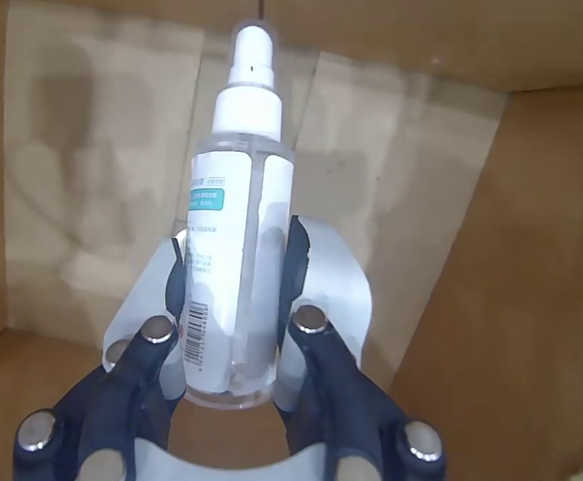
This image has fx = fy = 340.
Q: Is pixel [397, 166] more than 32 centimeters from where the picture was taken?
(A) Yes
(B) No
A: (B) No
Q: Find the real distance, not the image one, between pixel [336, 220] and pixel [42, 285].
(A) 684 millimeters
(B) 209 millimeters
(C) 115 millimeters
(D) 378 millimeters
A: (B) 209 millimeters
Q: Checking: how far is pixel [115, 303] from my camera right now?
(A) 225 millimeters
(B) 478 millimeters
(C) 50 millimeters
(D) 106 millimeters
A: (A) 225 millimeters
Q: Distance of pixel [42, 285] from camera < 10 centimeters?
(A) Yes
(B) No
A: (B) No
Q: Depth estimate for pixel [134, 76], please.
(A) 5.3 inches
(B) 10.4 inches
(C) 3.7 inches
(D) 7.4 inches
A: (D) 7.4 inches
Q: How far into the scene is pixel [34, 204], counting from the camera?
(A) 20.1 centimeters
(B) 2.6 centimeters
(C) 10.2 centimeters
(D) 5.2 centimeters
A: (A) 20.1 centimeters
